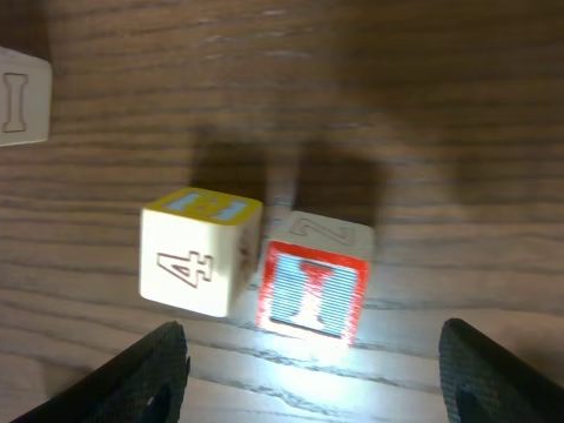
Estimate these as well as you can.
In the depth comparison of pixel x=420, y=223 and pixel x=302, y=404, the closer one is pixel x=420, y=223.
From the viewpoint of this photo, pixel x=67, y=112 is 14.9 centimetres away.
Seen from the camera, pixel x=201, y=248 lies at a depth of 11.4 centimetres.
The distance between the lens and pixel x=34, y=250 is 17.1 centimetres.
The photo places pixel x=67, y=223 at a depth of 16.2 centimetres.
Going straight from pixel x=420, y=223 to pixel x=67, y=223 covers 14.0 centimetres.
